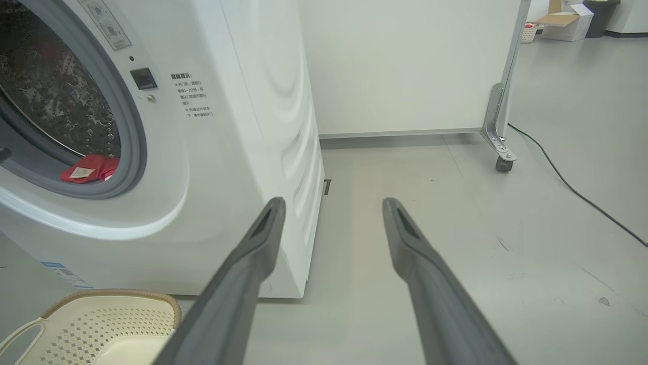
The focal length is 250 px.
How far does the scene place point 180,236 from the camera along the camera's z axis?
0.401 metres

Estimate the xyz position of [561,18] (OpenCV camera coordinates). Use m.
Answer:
(2.287, -1.736, 2.174)

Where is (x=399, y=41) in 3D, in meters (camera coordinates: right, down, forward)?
(0.230, -0.465, 0.709)

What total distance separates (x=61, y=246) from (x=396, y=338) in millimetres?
663

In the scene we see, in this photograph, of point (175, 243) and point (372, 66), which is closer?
point (175, 243)

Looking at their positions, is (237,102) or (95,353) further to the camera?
(95,353)

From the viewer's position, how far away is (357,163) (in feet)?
3.023

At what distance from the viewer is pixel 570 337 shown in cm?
39.7

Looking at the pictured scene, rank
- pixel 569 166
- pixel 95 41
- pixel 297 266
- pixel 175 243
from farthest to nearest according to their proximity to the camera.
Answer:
1. pixel 569 166
2. pixel 297 266
3. pixel 175 243
4. pixel 95 41

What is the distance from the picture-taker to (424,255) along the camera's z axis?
0.081 metres

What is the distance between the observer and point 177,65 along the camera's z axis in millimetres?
233

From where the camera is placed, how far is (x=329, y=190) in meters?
0.815

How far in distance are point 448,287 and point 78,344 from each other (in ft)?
2.216

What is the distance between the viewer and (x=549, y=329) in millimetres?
414

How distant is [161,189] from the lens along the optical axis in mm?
361

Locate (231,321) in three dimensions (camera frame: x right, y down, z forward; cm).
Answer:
(-2.2, 2.9, 6.1)

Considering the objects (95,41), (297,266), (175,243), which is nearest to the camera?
(95,41)

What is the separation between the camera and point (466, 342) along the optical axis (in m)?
0.055

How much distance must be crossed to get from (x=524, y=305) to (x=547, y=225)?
0.251 meters

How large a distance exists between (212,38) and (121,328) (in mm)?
583

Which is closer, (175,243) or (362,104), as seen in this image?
(175,243)

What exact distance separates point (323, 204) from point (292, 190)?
0.314 m

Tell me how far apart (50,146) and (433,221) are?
0.816m
